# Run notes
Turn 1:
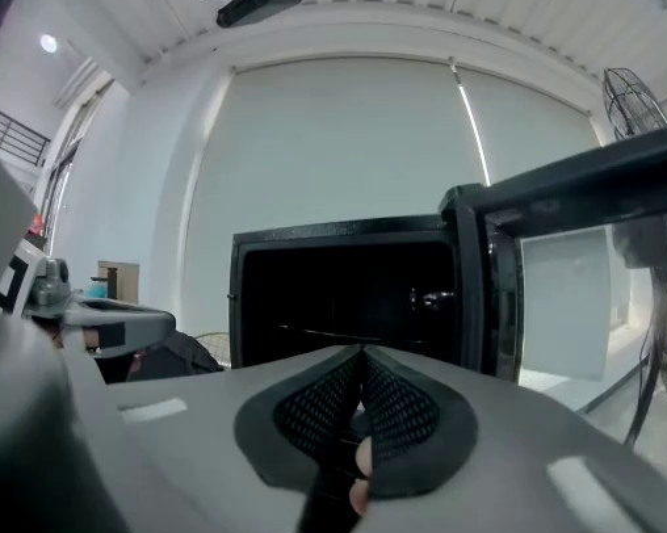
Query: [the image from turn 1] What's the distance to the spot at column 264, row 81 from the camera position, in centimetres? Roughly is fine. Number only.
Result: 110
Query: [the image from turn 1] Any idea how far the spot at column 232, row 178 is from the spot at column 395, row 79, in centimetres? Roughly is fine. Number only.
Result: 124
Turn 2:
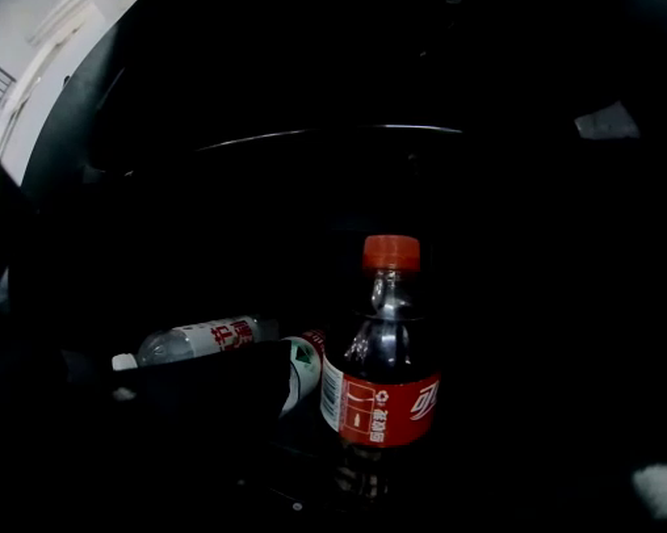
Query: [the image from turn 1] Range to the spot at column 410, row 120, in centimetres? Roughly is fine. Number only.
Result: 93
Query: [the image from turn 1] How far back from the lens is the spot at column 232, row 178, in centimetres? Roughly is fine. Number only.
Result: 104
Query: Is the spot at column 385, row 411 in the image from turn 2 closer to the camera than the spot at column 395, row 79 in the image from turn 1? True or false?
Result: true
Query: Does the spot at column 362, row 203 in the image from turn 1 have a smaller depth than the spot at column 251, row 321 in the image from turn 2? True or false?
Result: false
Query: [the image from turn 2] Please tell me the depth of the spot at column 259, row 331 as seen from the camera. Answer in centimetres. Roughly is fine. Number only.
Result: 27
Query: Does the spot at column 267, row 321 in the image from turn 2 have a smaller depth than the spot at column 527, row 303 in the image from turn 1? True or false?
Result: false
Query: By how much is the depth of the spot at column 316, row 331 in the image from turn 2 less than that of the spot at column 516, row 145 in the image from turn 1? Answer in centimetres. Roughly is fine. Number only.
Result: 57
